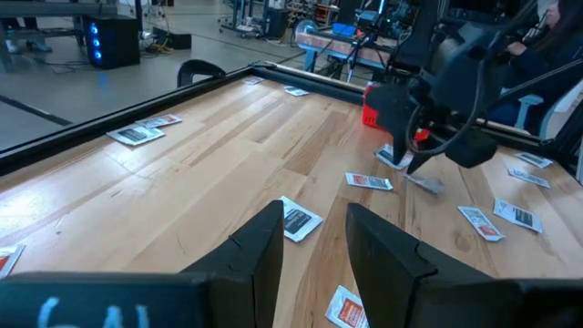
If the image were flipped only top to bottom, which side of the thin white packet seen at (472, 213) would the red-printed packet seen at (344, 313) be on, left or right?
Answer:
left
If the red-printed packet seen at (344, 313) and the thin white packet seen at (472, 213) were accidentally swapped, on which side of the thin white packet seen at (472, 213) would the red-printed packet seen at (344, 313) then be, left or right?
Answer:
right
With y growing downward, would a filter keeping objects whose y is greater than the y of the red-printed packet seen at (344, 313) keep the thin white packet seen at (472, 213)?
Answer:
no
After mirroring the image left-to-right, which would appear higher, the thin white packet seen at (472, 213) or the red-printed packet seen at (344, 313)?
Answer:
the thin white packet
